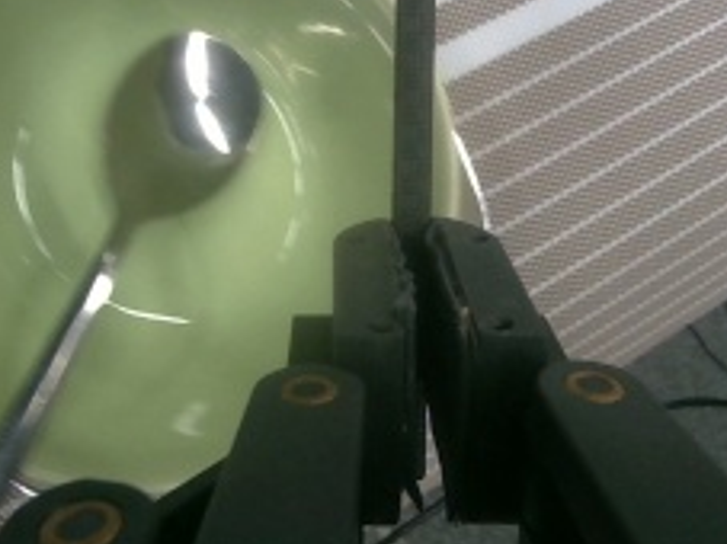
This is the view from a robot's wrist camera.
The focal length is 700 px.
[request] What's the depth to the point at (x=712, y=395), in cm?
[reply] 113.5 cm, roughly.
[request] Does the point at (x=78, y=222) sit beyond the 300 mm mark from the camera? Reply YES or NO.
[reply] NO.
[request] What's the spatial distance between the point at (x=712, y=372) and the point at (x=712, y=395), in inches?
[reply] ~1.5 in
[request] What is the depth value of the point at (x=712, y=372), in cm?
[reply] The point at (x=712, y=372) sits about 112.8 cm away.
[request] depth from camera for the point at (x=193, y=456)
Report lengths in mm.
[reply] 148 mm or so.
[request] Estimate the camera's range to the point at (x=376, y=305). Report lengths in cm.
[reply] About 8.4 cm from the camera.
